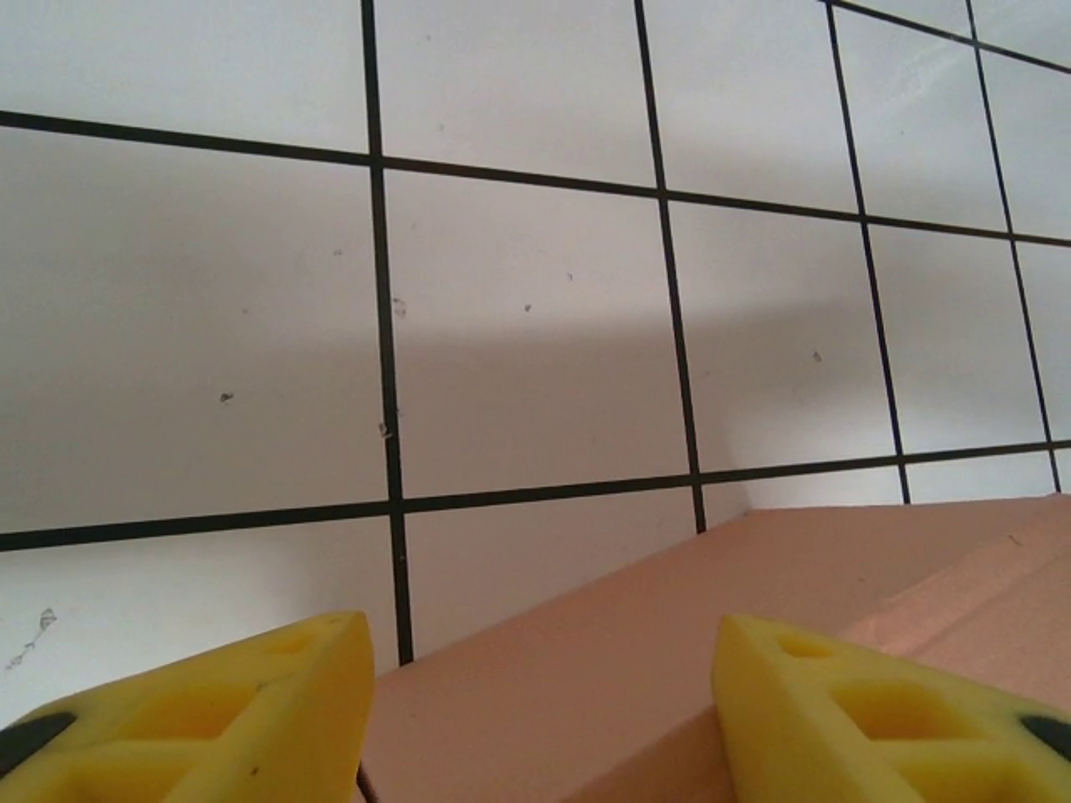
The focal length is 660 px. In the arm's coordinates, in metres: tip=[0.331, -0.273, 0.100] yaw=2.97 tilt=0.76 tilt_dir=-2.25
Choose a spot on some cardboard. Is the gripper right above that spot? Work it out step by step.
Cardboard: pixel (578, 701)
Where the gripper would land: (392, 590)
Error right in the picture: about 0.012 m
Error up in the picture: about -0.011 m
Picture right, in the arm's axes = (cos(yaw), sin(yaw)) = (cos(2.97), sin(2.97)) = (-0.985, 0.171)
Picture up, in the arm's axes = (-sin(yaw), cos(yaw)) = (-0.171, -0.985)
Move = error right * picture right + error up * picture up = 0.012 * (-0.985, 0.171) + (-0.011) * (-0.171, -0.985) = (-0.010, 0.013) m
Goal = tip + move = (0.331, -0.273) + (-0.010, 0.013) = (0.321, -0.260) m
Length of the move = sqrt((-0.010)^2 + 0.013^2) = 0.016 m
Lined up (within 0.02 m)? 0.016 < 0.02, so yes
